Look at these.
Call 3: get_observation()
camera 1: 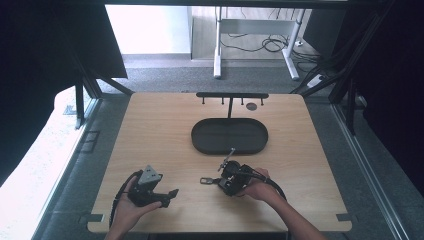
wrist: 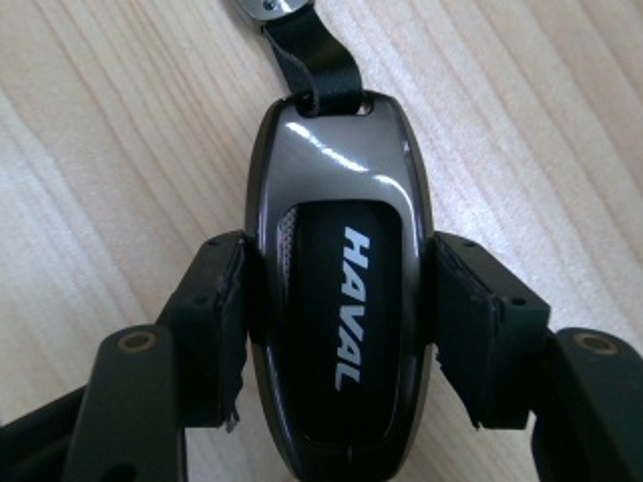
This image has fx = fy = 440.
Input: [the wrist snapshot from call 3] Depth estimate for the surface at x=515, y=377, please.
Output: 72 mm
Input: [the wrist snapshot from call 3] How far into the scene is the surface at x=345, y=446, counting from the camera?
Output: 88 mm
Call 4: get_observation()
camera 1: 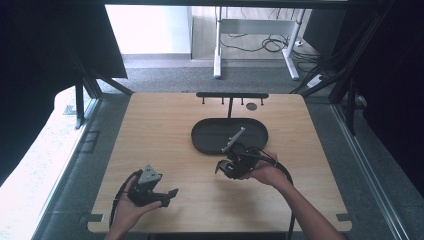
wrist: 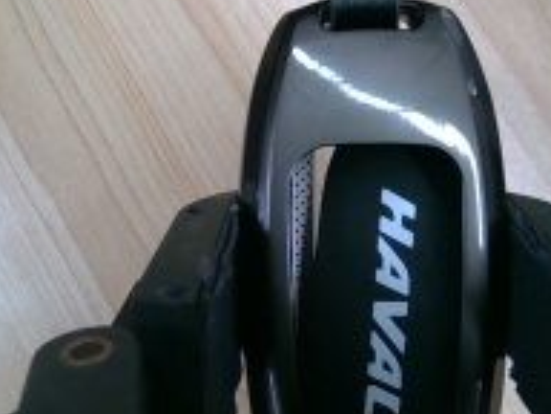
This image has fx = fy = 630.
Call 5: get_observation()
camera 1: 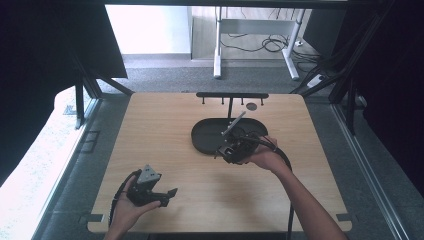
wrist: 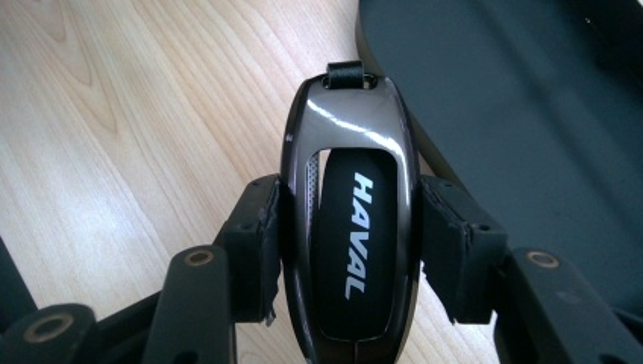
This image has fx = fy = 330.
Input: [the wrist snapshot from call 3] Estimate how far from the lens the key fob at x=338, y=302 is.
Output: 85 mm
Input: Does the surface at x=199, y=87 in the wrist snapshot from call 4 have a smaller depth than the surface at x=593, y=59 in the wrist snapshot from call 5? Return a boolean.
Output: true
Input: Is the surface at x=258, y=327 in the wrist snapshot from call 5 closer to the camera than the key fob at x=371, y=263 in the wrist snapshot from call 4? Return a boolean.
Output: false
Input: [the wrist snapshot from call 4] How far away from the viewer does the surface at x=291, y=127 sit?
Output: 89 mm
